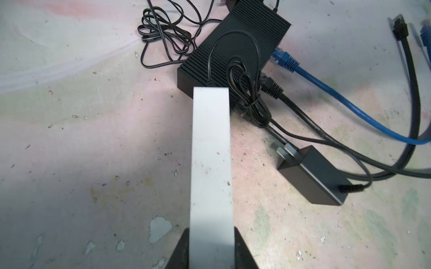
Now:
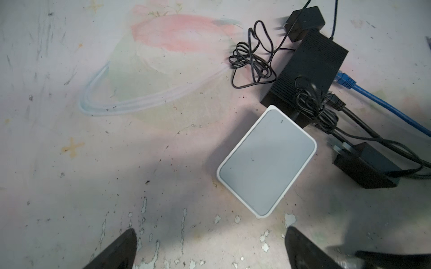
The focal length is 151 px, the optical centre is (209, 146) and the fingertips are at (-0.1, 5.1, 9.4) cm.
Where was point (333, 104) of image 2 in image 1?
[268, 90]
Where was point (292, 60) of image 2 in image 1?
[215, 30]
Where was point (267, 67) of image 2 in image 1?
[188, 41]
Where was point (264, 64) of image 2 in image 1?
[185, 38]
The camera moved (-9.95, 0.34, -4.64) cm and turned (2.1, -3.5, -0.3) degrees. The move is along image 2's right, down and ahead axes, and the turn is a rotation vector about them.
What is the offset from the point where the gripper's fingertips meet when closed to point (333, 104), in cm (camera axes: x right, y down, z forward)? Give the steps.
In image 1: (268, 90)
Lens distortion: small
With the camera's turn undone = (268, 90) rotated by (-2.1, 3.5, 0.3) degrees = (278, 95)
Disparity in x = 278 - 333 = -55 px
Pixels from centre = 278 - 209 = 69 px
Depth = (focal length * move right - pixels from centre * move ahead) / disparity = (151 * (-9.95) - 69 * (-4.64)) / (-55) = (-1502.45 - (-320.16)) / (-55) = -1182.29 / (-55) = 21.5 cm
Right of the camera ~ 17.7 cm
Down from the camera ~ -5.7 cm
From the fingertips = (right, down, depth) - fingertips = (17.7, -5.7, 21.5) - (-0.1, 5.1, 9.4) = (17.8, -10.8, 12.1) cm
Between the fingers? no
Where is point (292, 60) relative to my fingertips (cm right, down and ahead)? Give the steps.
In image 1: (215, 30)
Lens distortion: small
With the camera's turn undone = (215, 30) rotated by (-2.1, 3.5, 0.3) degrees = (225, 38)
Disparity in x = 225 - 292 = -67 px
Pixels from centre = 225 - 209 = 16 px
Depth = (focal length * move right - pixels from centre * move ahead) / disparity = (151 * (-9.95) - 16 * (-4.64)) / (-67) = (-1502.45 - (-74.24)) / (-67) = -1428.21 / (-67) = 21.3 cm
Right of the camera ~ 11.7 cm
Down from the camera ~ -11.5 cm
From the fingertips = (right, down, depth) - fingertips = (11.7, -11.5, 21.3) - (-0.1, 5.1, 9.4) = (11.8, -16.6, 11.9) cm
Between the fingers? no
